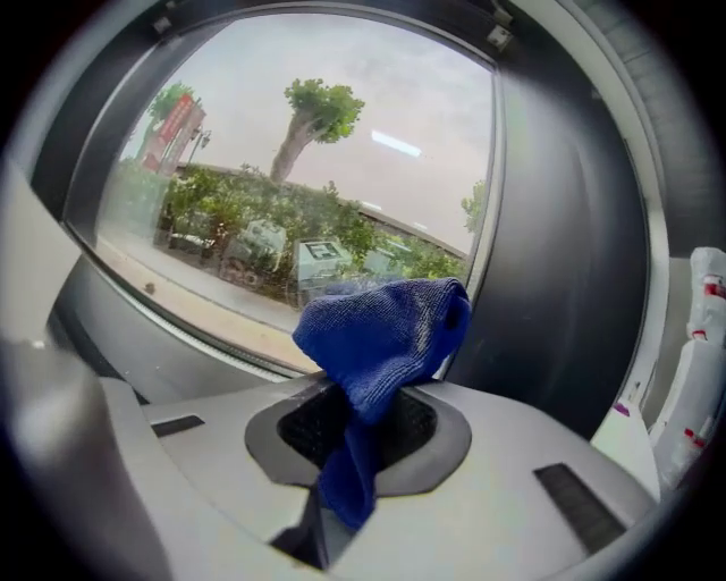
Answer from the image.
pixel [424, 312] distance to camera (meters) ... 0.079
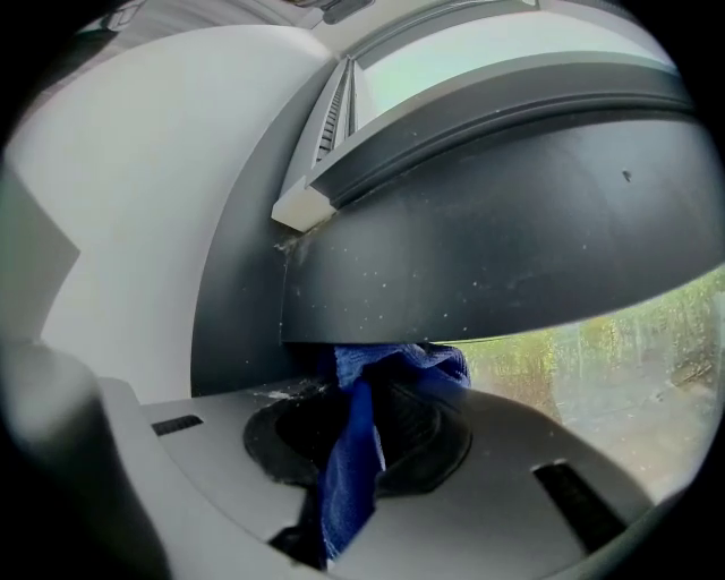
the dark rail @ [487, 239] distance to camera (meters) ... 0.039
